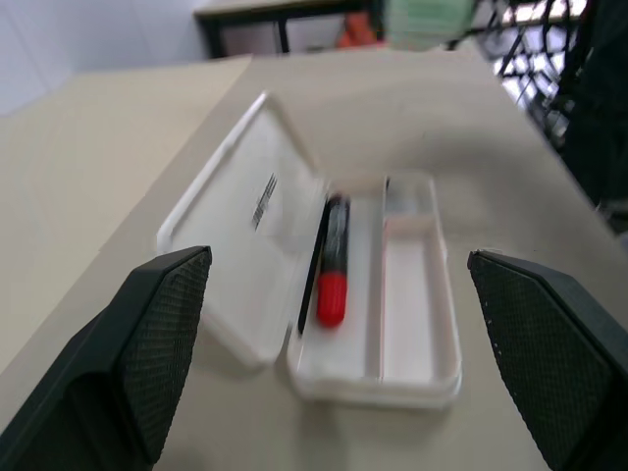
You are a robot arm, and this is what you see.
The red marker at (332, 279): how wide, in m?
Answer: 0.016 m
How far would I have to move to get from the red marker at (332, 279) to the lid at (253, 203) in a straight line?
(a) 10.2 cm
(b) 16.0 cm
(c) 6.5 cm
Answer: (c) 6.5 cm
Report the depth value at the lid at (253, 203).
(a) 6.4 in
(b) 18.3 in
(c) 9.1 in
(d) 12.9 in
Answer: (c) 9.1 in
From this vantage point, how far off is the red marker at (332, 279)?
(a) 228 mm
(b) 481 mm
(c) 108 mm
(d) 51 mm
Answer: (a) 228 mm
